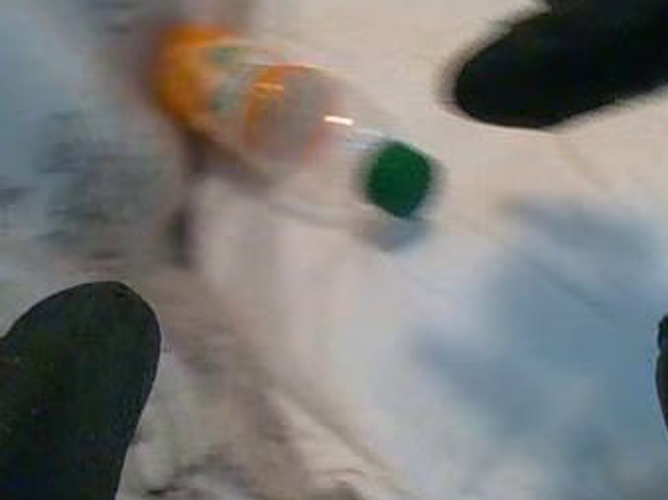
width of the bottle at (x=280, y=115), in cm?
5.8 centimetres
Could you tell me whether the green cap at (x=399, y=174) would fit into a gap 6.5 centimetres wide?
Yep
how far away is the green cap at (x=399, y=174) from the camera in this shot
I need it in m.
0.325 metres
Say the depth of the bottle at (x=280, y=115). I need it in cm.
36.3 centimetres
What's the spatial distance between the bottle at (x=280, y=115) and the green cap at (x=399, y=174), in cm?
7.0 centimetres
